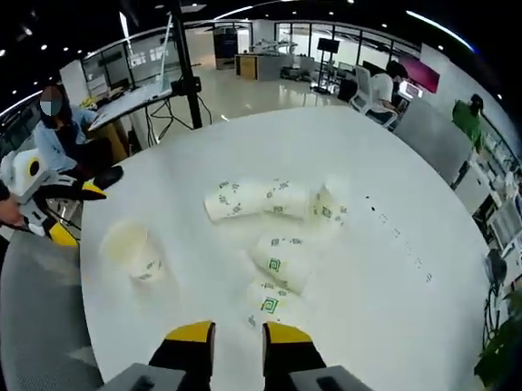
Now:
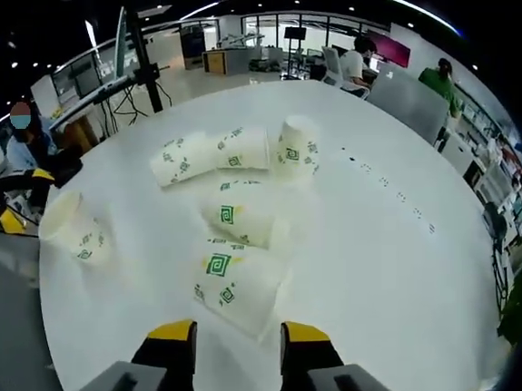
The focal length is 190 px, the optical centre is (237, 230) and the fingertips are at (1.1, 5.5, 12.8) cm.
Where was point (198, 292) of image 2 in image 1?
[251, 320]
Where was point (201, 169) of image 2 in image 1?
[249, 211]
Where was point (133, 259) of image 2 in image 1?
[188, 284]
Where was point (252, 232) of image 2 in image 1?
[294, 281]
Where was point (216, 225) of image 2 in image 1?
[262, 268]
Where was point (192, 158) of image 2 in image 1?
[245, 203]
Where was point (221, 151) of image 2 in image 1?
[269, 200]
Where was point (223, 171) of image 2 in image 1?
[267, 214]
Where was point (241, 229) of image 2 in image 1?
[284, 277]
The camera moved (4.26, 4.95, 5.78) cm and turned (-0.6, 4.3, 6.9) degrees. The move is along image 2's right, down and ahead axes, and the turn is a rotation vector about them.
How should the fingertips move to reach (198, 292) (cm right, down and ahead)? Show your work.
Match in image 1: (251, 320)
Lens distortion: small
Without the rotation = (251, 320) rotated by (0.6, -4.3, -6.9) degrees = (247, 316)
Shift in x = 247 - 198 = 49 px
Pixels from centre = 247 - 237 = 10 px
Depth = (focal length * move right - pixels from centre * move ahead) / shift = (190 * 4.26 - 10 * 5.78) / 49 = (809.4 - 57.8) / 49 = 751.6 / 49 = 15.3 cm
Right of the camera ≈ -3.2 cm
Down from the camera ≈ 5.2 cm
From the fingertips = (right, down, depth) - fingertips = (-3.2, 5.2, 15.3) - (1.1, 5.5, 12.8) = (-4.3, -0.3, 2.5) cm
Between the fingers? no
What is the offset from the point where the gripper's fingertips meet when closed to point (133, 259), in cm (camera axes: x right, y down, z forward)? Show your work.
Match in image 1: (188, 284)
Lens distortion: too large to triangulate
Depth ≈ 20.1 cm
Right of the camera ≈ -12.3 cm
Down from the camera ≈ 3.5 cm
From the fingertips = (right, down, depth) - fingertips = (-12.3, 3.5, 20.1) - (1.1, 5.5, 12.8) = (-13.4, -2.0, 7.3) cm
Between the fingers? no
